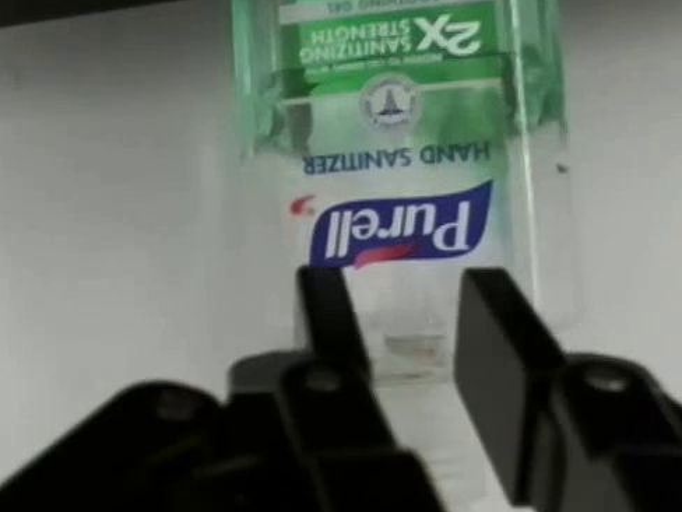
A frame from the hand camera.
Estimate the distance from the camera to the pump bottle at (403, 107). 22.0 cm.
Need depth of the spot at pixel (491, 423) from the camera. 15.5 cm.
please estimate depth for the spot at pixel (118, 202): 31.7 cm.
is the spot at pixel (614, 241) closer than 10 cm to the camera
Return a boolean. False
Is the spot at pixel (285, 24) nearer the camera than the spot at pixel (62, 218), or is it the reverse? The spot at pixel (285, 24).
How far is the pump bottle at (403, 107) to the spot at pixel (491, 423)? 8.6 cm.
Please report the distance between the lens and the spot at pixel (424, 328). 21.9 cm.
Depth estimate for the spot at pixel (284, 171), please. 22.5 cm.
